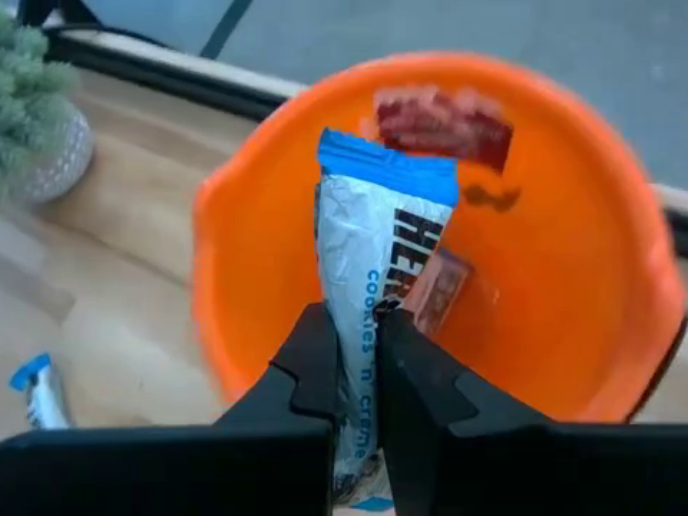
In terms of depth, which comes first from the camera: the spot at [165, 62] or the spot at [685, 179]?
Options: the spot at [685, 179] | the spot at [165, 62]
the spot at [165, 62]
Checking: how far is the spot at [462, 136] from my camera right now?
Options: 7.7cm | 13.0cm | 21.7cm | 36.3cm
21.7cm
Which one is closer to the lens, the spot at [326, 37] or the spot at [502, 306], in this image?
Options: the spot at [326, 37] | the spot at [502, 306]
the spot at [502, 306]
Let me know the depth of the spot at [389, 98].
Options: 3.4cm | 6.2cm | 11.3cm | 20.5cm
20.5cm
Quick one: depth of the spot at [376, 192]?
Options: 21.1cm | 9.7cm
9.7cm
